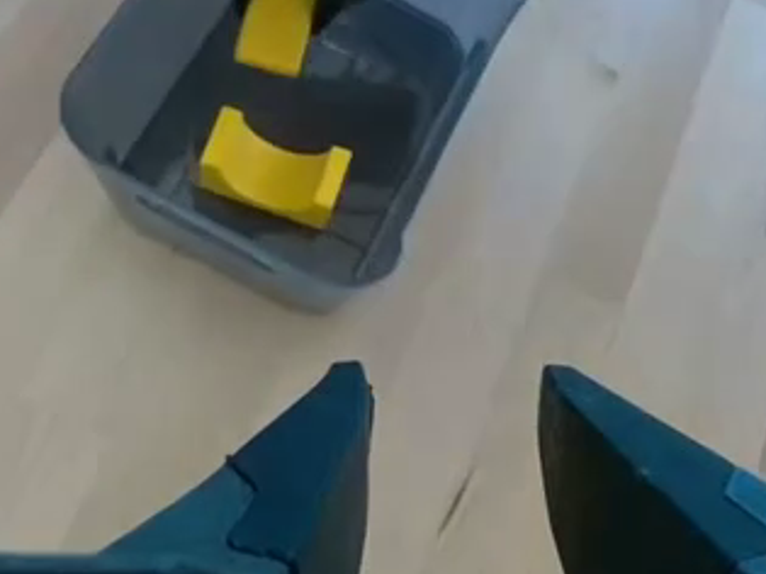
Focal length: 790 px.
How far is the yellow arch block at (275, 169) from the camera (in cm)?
34.7
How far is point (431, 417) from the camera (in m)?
0.367
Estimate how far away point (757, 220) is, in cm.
45.4
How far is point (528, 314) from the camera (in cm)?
39.7
